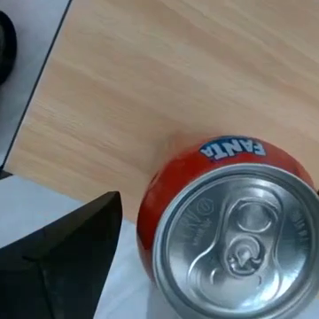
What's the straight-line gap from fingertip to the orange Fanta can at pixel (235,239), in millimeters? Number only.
23
